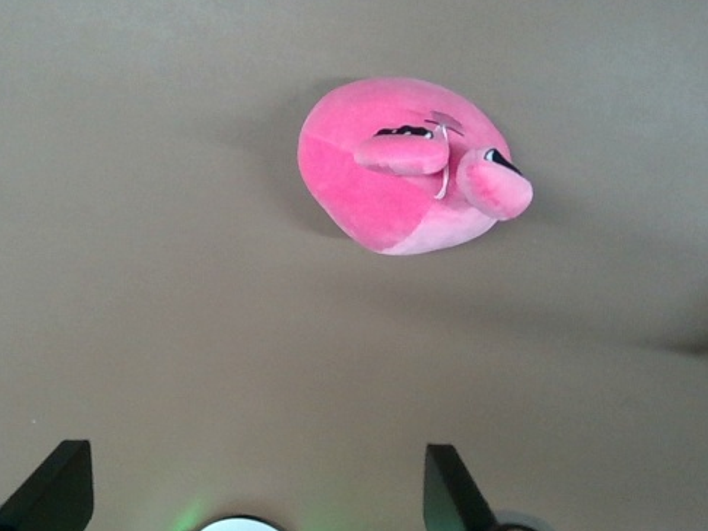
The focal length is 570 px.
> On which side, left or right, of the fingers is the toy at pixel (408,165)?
It's right for the toy at pixel (408,165).
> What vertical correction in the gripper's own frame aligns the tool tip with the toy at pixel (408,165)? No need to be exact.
It's 0.11m up in the gripper's frame.
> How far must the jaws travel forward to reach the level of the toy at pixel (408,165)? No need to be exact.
0.22m ahead.
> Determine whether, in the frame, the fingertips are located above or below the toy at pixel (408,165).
The fingertips appear below the toy at pixel (408,165) in the frame.
